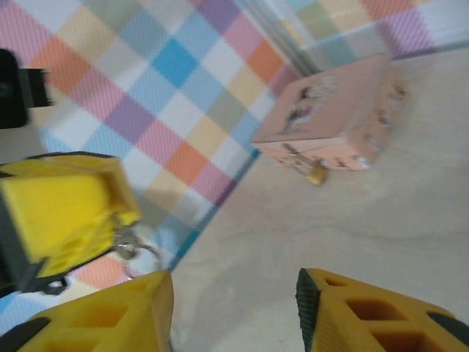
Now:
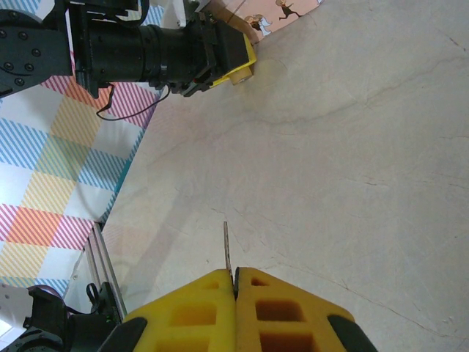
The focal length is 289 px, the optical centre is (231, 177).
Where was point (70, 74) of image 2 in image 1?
moved
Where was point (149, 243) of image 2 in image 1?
[216, 313]
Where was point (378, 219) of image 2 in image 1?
hidden
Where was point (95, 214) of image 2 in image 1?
hidden
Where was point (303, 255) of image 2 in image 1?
out of view
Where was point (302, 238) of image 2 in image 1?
hidden
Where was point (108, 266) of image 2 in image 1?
hidden
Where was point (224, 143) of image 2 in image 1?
[304, 239]
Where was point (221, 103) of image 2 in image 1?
[303, 205]
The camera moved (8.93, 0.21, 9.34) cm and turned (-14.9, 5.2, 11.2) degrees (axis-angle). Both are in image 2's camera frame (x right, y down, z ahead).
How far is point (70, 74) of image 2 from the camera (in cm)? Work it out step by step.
Match in image 1: it moved, so can't triangulate
Depth by eye: about 24.9 cm
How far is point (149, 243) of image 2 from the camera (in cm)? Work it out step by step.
Match in image 1: (216, 313)
Lens distortion: small
Without the rotation = (216, 313) rotated by (14.9, -5.2, -11.2) degrees = (210, 233)
Disparity in x = 210 - 149 = 61 px
Pixels from centre = 210 - 231 = -21 px
Depth = (focal length * move right - pixels from centre * move ahead) / disparity = (289 * 8.93 - (-21) * 9.34) / 61 = (2580.77 - (-196.14)) / 61 = 2776.91 / 61 = 45.5 cm
